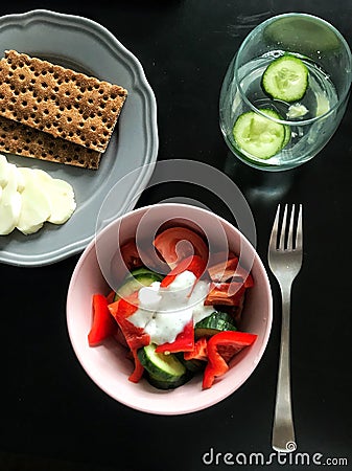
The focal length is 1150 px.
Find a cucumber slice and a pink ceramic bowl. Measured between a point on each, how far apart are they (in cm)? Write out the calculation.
Cucumber slice: at (259, 134), depth ≈ 86.3 cm
Pink ceramic bowl: at (113, 353), depth ≈ 84.3 cm
Difference in the image plane ≈ 19.4 cm
Depth difference = 86.3 − 84.3 = 2.0 cm
Total distance = √(difference in the image plane² + depth difference²) = √(19.4² + 2.0²) = 19.5 cm
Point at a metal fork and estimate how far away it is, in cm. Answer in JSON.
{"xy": [284, 275], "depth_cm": 88.8}
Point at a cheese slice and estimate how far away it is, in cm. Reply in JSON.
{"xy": [32, 203], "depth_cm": 88.4}
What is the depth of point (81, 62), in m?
0.919
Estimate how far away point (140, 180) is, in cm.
89.0
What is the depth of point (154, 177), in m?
0.904
